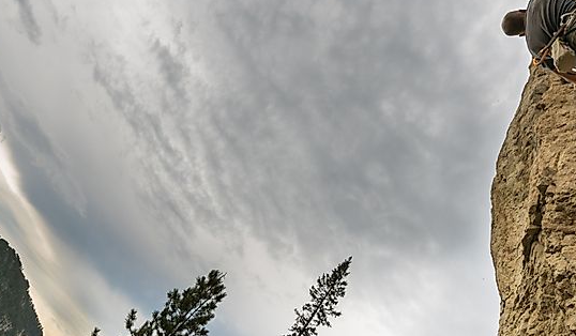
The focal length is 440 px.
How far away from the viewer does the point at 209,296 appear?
16.1 m

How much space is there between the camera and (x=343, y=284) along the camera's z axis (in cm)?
2200

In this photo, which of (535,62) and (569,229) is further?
(569,229)

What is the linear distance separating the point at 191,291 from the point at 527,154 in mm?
12058

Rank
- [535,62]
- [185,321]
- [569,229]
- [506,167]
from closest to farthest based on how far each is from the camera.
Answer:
1. [535,62]
2. [569,229]
3. [506,167]
4. [185,321]

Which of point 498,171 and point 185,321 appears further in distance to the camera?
point 185,321

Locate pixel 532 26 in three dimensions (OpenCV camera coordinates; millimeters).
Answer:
(2774, -1589, 5027)

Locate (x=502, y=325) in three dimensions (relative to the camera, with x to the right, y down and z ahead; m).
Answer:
(3.78, 2.79, 7.44)

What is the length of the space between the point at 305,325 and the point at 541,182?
52.5 ft

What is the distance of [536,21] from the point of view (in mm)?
4926

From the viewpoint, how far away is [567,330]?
219 inches

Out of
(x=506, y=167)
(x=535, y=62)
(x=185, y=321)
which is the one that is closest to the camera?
(x=535, y=62)

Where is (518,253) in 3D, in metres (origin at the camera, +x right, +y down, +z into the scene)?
(4.18, 1.55, 7.74)

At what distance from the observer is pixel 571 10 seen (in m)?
4.35

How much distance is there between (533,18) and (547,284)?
3.69m

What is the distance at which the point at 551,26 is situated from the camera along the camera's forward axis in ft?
15.4

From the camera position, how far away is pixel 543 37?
4.93 m

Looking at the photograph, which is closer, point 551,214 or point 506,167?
point 551,214

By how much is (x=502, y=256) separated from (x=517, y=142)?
7.82ft

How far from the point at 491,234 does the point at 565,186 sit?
3.14 m

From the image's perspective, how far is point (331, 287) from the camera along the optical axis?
866 inches

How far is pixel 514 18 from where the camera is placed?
5.83 m

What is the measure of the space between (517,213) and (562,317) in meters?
2.86
